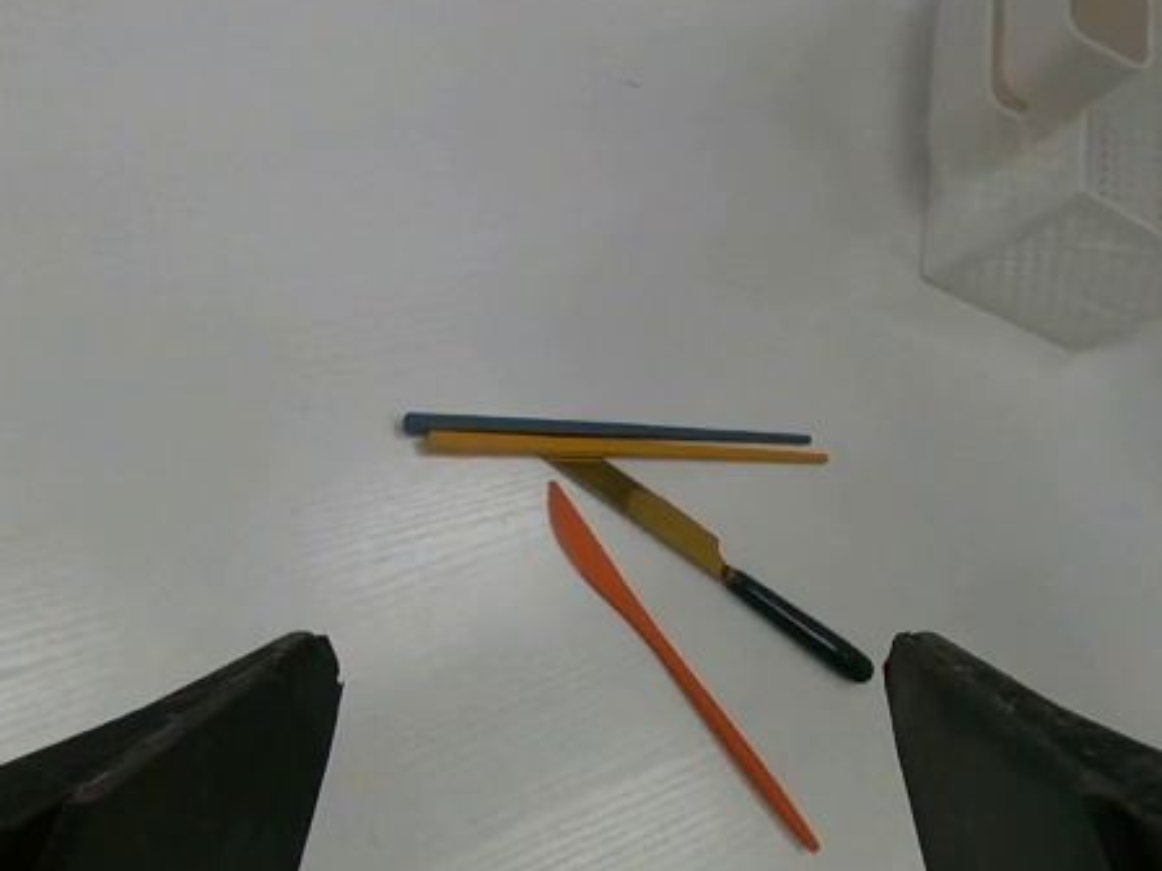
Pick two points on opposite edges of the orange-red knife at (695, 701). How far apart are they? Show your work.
True span ≈ 18.0 cm
Endpoints: (547, 499), (800, 844)
Span in the image = √((800 − 547)² + (844 − 499)²) = 428 px
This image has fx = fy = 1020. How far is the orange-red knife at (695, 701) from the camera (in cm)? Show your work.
Distance = focal length × true span / span in the image = 1020 × 18.0 / 428 = 42.9 cm
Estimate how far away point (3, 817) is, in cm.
8.0
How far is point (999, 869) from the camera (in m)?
0.11
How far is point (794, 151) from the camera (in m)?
0.50
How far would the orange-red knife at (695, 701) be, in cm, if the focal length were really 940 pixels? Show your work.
Distance = focal length × true span / span in the image = 940 × 18.0 / 428 = 39.5 cm
